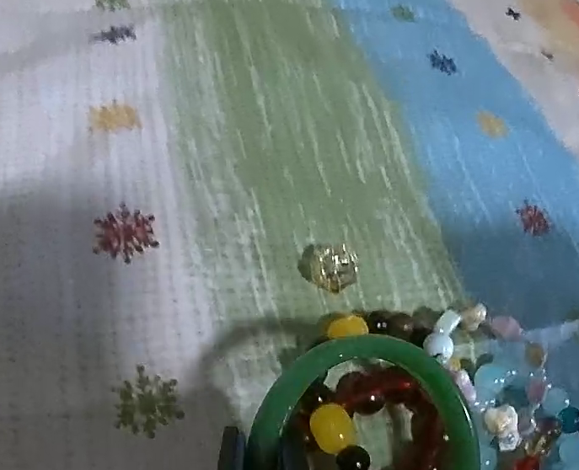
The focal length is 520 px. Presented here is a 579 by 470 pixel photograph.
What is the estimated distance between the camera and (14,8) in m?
0.231

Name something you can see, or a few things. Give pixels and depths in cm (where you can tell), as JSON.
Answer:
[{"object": "green bangle", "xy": [463, 437]}, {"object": "small gold bead", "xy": [329, 266], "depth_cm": 18.9}]

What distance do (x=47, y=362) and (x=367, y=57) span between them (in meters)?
0.226

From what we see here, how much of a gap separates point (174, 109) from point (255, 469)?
0.156 meters

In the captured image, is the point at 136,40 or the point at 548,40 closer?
the point at 136,40

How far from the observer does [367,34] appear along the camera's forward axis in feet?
0.961

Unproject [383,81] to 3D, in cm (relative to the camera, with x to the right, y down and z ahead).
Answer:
(5.0, -8.3, 26.7)

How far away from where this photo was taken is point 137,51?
0.755 feet

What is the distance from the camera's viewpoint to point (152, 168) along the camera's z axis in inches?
7.57

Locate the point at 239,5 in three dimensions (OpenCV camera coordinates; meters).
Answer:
(-0.026, -0.133, 0.276)

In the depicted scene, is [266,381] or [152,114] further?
[152,114]

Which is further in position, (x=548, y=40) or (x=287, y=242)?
(x=548, y=40)

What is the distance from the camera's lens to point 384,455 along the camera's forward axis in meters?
0.155

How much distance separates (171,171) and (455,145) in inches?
5.64

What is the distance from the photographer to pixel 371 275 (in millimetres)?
193

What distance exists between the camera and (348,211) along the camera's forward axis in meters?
0.207

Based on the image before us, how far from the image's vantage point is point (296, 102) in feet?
0.777

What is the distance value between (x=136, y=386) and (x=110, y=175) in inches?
3.20
